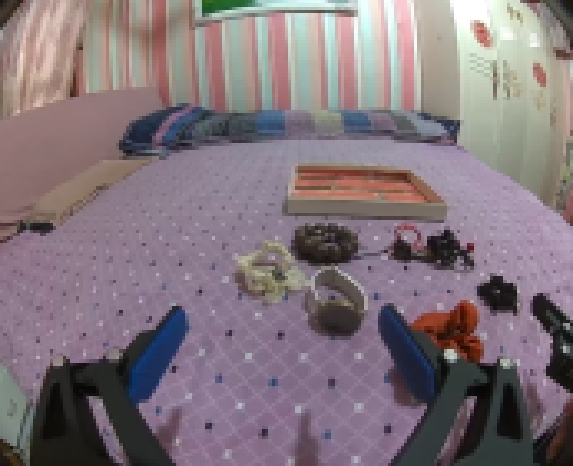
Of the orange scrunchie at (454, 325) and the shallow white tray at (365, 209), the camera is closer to the orange scrunchie.
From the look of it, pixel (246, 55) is 147.0 centimeters from the camera.
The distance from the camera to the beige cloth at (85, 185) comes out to 71.4 centimeters.
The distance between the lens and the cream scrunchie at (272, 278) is 26.6 centimeters.
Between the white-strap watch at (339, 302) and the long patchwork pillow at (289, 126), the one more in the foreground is the white-strap watch.
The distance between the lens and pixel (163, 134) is 126.1 centimeters.
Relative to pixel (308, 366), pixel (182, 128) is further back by 108.2 centimeters.
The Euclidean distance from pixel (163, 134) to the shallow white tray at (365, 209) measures 140.0 centimeters.
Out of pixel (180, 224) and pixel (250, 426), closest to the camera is pixel (250, 426).
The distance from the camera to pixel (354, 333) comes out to 21.4 centimeters.
